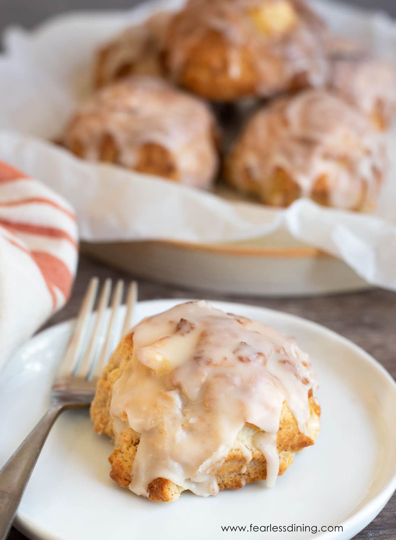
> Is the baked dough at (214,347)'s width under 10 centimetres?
Yes.
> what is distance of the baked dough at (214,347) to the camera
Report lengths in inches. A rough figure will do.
Close to 14 inches.
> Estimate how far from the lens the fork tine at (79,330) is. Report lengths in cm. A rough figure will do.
Its depth is about 41 centimetres.
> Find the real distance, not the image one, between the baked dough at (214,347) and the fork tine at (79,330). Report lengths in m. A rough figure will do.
About 0.09 metres.
